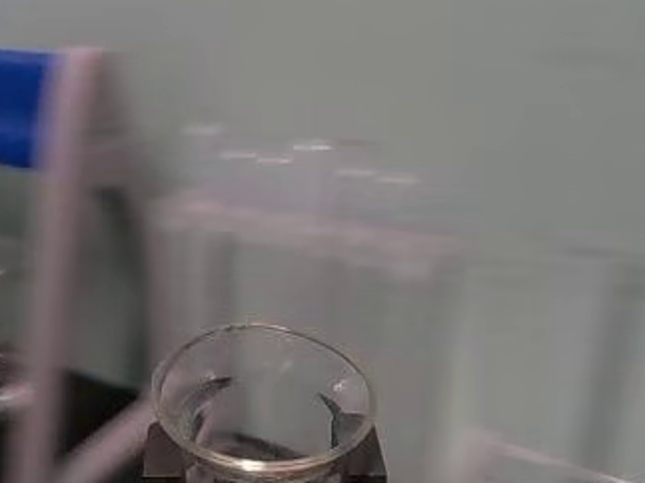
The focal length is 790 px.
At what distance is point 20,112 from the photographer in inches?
17.17

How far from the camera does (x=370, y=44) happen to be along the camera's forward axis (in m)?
0.43

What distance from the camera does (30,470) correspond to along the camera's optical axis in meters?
0.44

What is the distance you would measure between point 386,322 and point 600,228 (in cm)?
12.8

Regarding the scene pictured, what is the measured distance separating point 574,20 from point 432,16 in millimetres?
69

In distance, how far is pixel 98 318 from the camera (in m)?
0.60

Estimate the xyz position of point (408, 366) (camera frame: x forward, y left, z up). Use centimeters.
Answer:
(47.1, -4.8, -7.2)

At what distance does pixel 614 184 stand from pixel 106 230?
1.107 ft

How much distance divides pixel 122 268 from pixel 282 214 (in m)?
0.18

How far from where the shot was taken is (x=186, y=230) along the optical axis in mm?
449

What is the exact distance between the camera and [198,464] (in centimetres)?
14.5

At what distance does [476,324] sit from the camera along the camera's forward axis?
45.4 cm

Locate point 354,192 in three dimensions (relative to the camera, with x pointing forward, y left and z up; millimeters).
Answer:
(409, -16, 25)

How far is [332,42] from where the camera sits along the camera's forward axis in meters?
0.44

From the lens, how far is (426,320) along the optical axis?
0.46 meters

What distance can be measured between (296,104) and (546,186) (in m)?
0.15

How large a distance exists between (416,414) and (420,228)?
0.424ft

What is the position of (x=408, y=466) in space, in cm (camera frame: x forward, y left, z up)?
(49.7, -5.1, -13.7)
